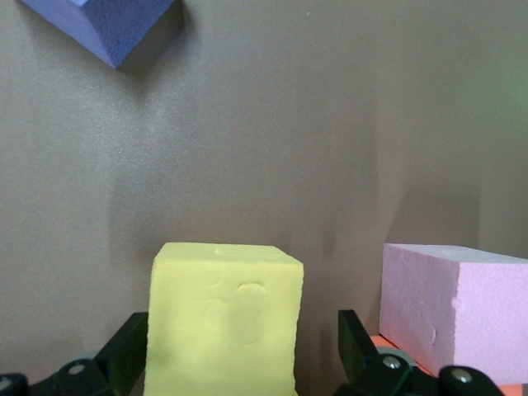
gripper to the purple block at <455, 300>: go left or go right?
right
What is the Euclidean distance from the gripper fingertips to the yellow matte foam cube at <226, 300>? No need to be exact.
4 centimetres
